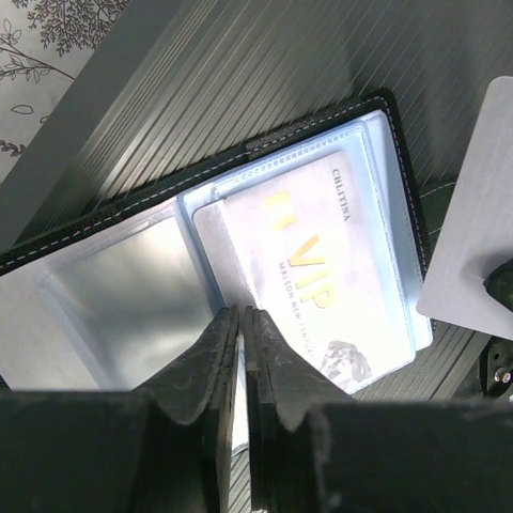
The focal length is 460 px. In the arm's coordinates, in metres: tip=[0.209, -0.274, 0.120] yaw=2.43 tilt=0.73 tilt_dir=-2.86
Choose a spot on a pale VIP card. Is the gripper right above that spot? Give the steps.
Pale VIP card: pixel (290, 221)
Going straight down, the gripper lands at: (153, 244)
Error right in the picture ~ 0.016 m
Error up in the picture ~ 0.031 m
Picture right, in the arm's axes = (cos(yaw), sin(yaw)) = (cos(2.43), sin(2.43)) = (-0.757, 0.653)
Picture up, in the arm's axes = (-sin(yaw), cos(yaw)) = (-0.653, -0.757)
Move = error right * picture right + error up * picture up = 0.016 * (-0.757, 0.653) + 0.031 * (-0.653, -0.757) = (-0.032, -0.013) m
New position = tip + move = (0.209, -0.274) + (-0.032, -0.013) = (0.177, -0.287) m
Length of the move = sqrt((-0.032)**2 + (-0.013)**2) = 0.035 m
Lined up (within 0.02 m)? 0.035 >= 0.02, so no
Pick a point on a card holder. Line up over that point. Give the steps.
Card holder: pixel (70, 315)
Going straight down, the gripper lands at: (153, 244)
Error right in the picture ~ -0.052 m
Error up in the picture ~ 0.009 m, ignoring height (the point only appears below the landing spot because of the viewpoint)
Picture right, in the arm's axes = (cos(yaw), sin(yaw)) = (cos(2.43), sin(2.43)) = (-0.757, 0.653)
Picture up, in the arm's axes = (-sin(yaw), cos(yaw)) = (-0.653, -0.757)
Move = error right * picture right + error up * picture up = -0.052 * (-0.757, 0.653) + 0.009 * (-0.653, -0.757) = (0.033, -0.041) m
New position = tip + move = (0.209, -0.274) + (0.033, -0.041) = (0.242, -0.315) m
Length of the move = sqrt(0.033**2 + (-0.041)**2) = 0.053 m
Lined up before the move (within 0.02 m)? 0.053 >= 0.02, so no
